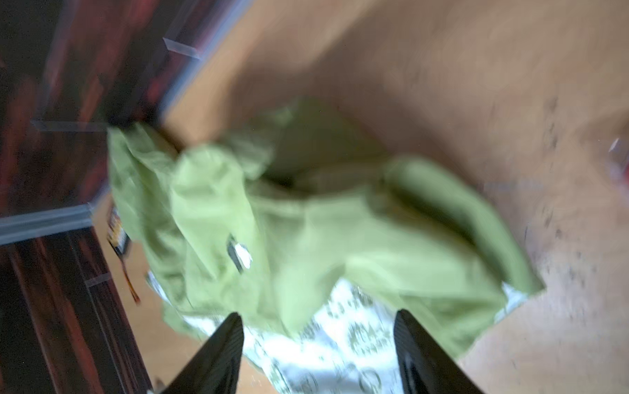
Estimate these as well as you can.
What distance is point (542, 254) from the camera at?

Close to 8.5 in.

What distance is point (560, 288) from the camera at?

Close to 8.4 in.

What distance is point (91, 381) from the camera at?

Close to 25.5 in.

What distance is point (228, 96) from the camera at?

Close to 14.4 in.

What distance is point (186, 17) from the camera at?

Close to 13.5 in.

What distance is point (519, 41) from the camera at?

Close to 7.8 in.

